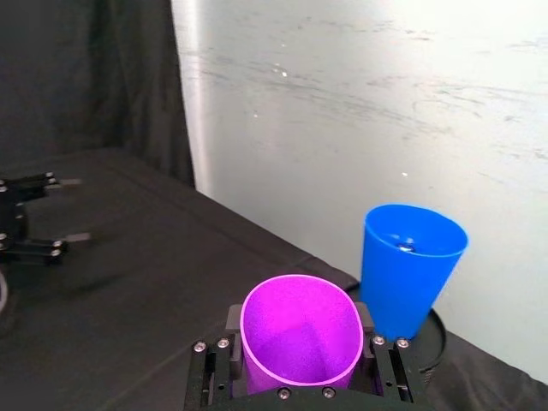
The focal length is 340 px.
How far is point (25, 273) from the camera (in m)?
0.406
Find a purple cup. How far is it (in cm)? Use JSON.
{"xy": [299, 335], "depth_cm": 17.1}
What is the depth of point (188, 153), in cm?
98.5
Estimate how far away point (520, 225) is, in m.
0.553
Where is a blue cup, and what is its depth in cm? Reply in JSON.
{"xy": [409, 265], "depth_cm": 19.1}
